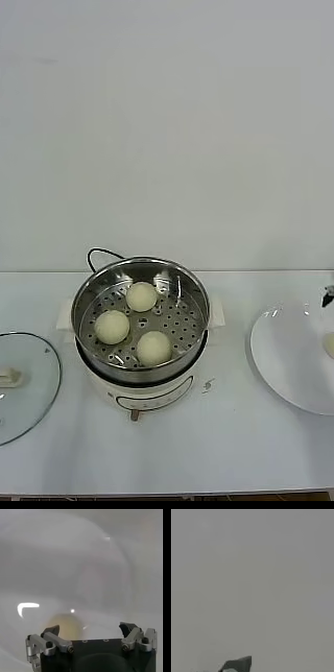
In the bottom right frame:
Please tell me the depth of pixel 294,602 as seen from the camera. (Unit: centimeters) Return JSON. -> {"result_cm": 68.0}
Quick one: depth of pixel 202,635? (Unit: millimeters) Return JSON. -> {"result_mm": 732}
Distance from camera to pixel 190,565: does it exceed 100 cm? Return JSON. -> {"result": false}
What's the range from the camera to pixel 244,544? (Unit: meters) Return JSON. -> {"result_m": 0.693}
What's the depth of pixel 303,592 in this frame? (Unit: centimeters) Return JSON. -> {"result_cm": 67.4}
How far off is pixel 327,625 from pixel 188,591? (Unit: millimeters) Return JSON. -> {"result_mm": 348}
